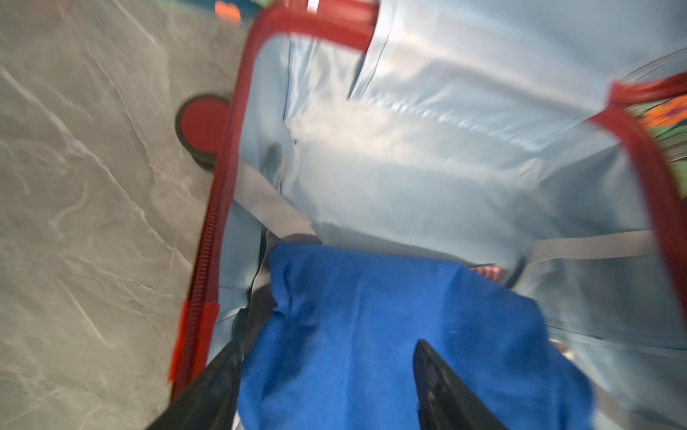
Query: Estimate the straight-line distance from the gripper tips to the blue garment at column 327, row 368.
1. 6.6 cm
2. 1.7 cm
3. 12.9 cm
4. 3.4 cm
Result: 1
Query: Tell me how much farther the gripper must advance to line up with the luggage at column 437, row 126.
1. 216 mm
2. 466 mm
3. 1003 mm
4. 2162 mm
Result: 1
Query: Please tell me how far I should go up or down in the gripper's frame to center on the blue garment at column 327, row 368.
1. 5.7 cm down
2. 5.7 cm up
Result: 1
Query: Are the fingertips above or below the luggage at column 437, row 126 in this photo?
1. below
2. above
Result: 1
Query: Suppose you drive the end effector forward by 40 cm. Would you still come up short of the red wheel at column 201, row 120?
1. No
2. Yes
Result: 1
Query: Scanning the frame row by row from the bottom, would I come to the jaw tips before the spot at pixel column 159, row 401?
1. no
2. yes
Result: 1
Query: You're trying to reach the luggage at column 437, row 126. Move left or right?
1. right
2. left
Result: 1
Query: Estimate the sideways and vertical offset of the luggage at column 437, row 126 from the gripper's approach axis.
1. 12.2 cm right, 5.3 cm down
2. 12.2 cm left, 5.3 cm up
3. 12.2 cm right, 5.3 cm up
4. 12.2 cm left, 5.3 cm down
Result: 3
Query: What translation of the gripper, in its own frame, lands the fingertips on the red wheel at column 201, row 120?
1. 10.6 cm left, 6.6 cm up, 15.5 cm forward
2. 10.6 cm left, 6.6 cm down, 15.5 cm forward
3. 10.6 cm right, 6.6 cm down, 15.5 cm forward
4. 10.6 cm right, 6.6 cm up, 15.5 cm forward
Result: 1
